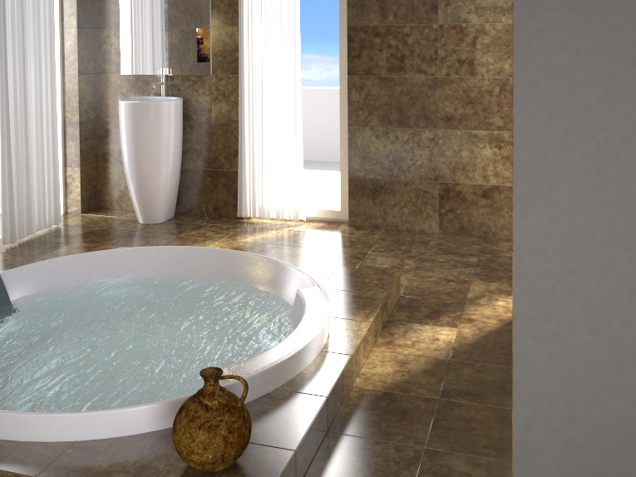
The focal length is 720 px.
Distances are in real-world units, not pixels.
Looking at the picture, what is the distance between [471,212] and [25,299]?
2.79 metres

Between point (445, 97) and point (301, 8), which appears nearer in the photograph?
point (445, 97)

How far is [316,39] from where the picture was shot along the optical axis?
1945cm

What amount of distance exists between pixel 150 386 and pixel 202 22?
3084 mm

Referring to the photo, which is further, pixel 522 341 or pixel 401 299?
pixel 401 299

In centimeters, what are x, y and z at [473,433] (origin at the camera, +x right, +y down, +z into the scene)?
(53, 64, 271)

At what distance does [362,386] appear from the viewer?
3027mm

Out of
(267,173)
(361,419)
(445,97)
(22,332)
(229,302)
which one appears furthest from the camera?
(267,173)

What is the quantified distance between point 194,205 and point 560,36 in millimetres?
4769

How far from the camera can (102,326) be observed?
3.40m

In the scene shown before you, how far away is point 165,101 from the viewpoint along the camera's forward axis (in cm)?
501

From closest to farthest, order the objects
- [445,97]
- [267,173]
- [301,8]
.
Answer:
[445,97] < [267,173] < [301,8]

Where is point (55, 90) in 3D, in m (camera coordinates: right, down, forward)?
(-1.89, -1.04, 5.07)

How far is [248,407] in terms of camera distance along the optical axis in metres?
2.63

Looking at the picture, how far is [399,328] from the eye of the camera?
355 centimetres

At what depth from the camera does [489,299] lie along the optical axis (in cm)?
388

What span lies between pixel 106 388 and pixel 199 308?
0.78 m

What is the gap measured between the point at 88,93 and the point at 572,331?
5.07 metres

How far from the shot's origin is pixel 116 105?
218 inches

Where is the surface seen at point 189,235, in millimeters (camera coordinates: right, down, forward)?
(-874, -27, 5050)

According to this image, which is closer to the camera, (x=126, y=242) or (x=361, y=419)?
(x=361, y=419)

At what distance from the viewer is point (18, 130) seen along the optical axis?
474cm

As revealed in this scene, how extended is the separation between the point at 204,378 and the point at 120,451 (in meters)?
0.39
